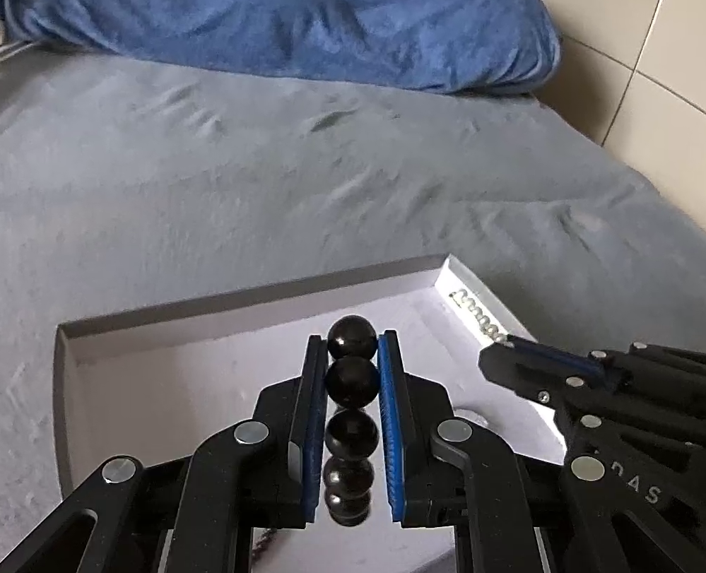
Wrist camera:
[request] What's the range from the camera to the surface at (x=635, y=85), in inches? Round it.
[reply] About 46 in
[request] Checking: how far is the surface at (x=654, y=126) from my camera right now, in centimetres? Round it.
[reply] About 114 cm
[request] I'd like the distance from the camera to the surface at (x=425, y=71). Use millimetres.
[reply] About 850 mm
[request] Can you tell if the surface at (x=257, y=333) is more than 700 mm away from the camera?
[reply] No
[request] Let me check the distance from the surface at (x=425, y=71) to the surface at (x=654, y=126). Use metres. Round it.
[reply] About 0.91 m
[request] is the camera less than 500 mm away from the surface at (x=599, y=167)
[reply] No
